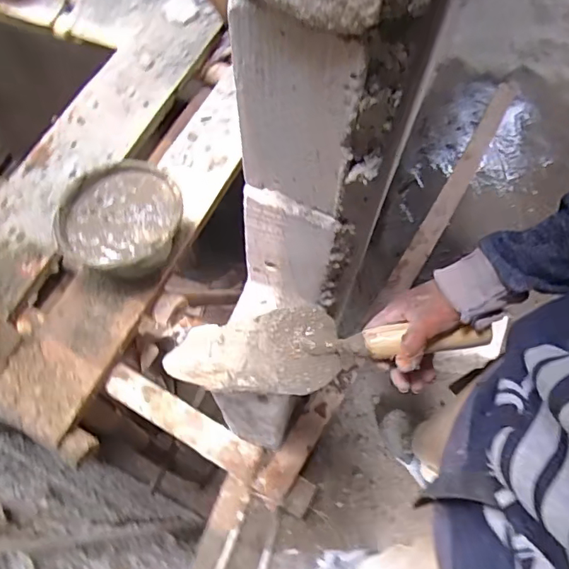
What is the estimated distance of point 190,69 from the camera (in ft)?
4.801

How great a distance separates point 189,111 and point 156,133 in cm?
13.7

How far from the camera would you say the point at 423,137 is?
5.150ft

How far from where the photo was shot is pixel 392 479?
115.2 centimetres

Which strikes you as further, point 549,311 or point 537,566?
point 549,311

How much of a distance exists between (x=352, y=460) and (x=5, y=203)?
1.009 meters

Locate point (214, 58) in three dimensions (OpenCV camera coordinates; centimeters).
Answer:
(-21.0, -67.7, 151.6)

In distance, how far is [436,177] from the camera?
1.504 metres

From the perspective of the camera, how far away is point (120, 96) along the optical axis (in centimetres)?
132.1

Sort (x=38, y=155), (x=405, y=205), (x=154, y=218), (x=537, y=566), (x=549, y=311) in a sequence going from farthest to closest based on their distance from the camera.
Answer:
1. (x=405, y=205)
2. (x=38, y=155)
3. (x=154, y=218)
4. (x=549, y=311)
5. (x=537, y=566)

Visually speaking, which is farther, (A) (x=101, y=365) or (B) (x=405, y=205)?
(B) (x=405, y=205)

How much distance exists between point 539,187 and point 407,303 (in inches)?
48.74

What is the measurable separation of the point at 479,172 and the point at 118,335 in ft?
3.566

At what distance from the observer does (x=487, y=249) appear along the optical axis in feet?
1.491

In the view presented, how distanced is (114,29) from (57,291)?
0.716m

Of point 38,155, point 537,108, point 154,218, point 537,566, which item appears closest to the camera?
point 537,566

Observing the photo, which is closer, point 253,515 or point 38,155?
point 253,515

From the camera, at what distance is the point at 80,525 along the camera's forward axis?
1.329 meters

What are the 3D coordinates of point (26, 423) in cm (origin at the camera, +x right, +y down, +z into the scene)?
(-51.1, 27.6, 100.4)

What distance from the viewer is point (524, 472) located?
0.331 m

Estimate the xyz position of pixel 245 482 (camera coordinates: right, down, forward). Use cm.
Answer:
(-8.2, 41.6, 106.5)

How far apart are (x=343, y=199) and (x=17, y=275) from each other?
0.963 meters

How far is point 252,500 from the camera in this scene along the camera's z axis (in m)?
1.055
